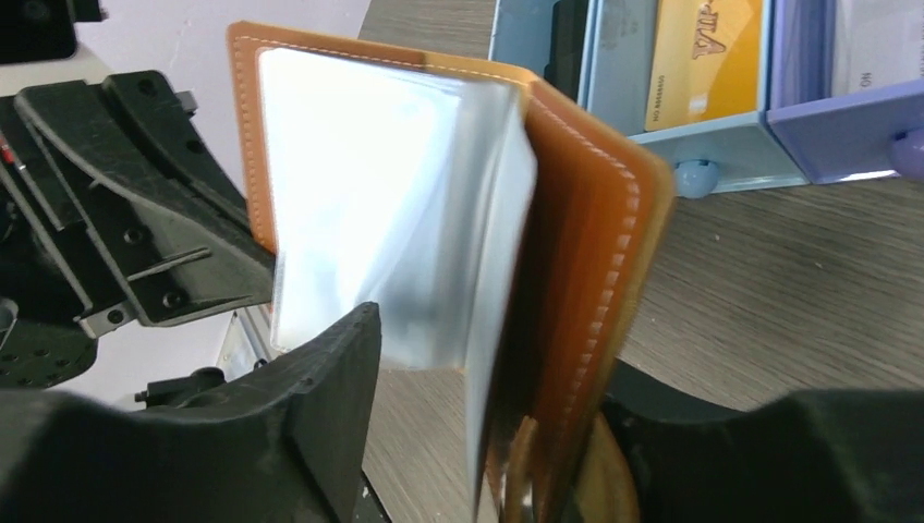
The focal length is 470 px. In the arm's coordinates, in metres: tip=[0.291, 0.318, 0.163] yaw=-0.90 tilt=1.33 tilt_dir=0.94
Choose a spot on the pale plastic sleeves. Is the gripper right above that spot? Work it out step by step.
Pale plastic sleeves: at (381, 206)
Going straight down, the gripper lands at: (663, 358)
Gap right in the picture: about 0.005 m, ignoring height (the point only appears left of the landing spot because of the viewpoint)
Gap up in the picture: about 0.025 m
Picture right, in the arm's axes = (cos(yaw), sin(yaw)) = (cos(-0.90), sin(-0.90)) = (0.622, -0.783)
Picture up, in the arm's axes = (-sin(yaw), cos(yaw)) = (0.783, 0.622)
Move = gap right * picture right + gap up * picture up = 0.005 * (0.622, -0.783) + 0.025 * (0.783, 0.622) = (0.023, 0.012) m
Goal = tip + move = (0.291, 0.318) + (0.023, 0.012) = (0.314, 0.330) m
Distance to move = sqrt(0.023^2 + 0.012^2) = 0.026 m
Lined up (within 0.02 m)? 0.026 >= 0.02, so no
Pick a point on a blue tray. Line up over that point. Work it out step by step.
Blue tray: at (719, 154)
Going straight down, the gripper lands at: (663, 358)
Gap right in the picture: about 0.058 m
Gap up in the picture: about 0.074 m
Picture right, in the arm's axes = (cos(yaw), sin(yaw)) = (cos(-0.90), sin(-0.90)) = (0.622, -0.783)
Picture up, in the arm's axes = (-sin(yaw), cos(yaw)) = (0.783, 0.622)
Move = gap right * picture right + gap up * picture up = 0.058 * (0.622, -0.783) + 0.074 * (0.783, 0.622) = (0.094, 0.001) m
Goal = tip + move = (0.291, 0.318) + (0.094, 0.001) = (0.385, 0.319) m
Distance to move = sqrt(0.094^2 + 0.001^2) = 0.094 m
Lined up already (within 0.02 m)? 0.094 >= 0.02, so no
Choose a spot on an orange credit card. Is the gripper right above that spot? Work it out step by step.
Orange credit card: at (697, 56)
Going straight down, the gripper lands at: (663, 358)
Gap right in the picture: about 0.052 m
Gap up in the picture: about 0.141 m
Picture right, in the arm's axes = (cos(yaw), sin(yaw)) = (cos(-0.90), sin(-0.90)) = (0.622, -0.783)
Picture up, in the arm's axes = (-sin(yaw), cos(yaw)) = (0.783, 0.622)
Move = gap right * picture right + gap up * picture up = 0.052 * (0.622, -0.783) + 0.141 * (0.783, 0.622) = (0.143, 0.047) m
Goal = tip + move = (0.291, 0.318) + (0.143, 0.047) = (0.434, 0.365) m
Distance to move = sqrt(0.143^2 + 0.047^2) = 0.151 m
Lined up (within 0.02 m)? 0.151 >= 0.02, so no
